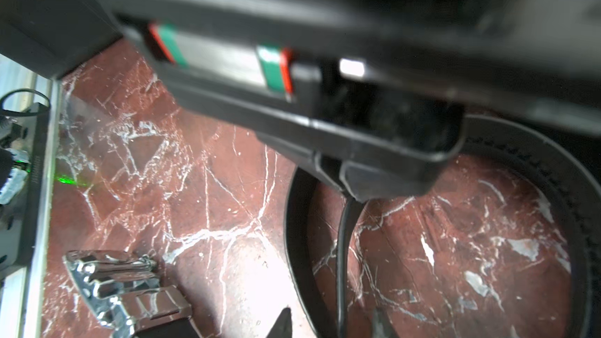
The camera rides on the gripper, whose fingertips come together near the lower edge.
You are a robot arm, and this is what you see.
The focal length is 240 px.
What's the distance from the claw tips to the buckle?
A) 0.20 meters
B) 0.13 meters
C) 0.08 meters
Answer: B) 0.13 meters
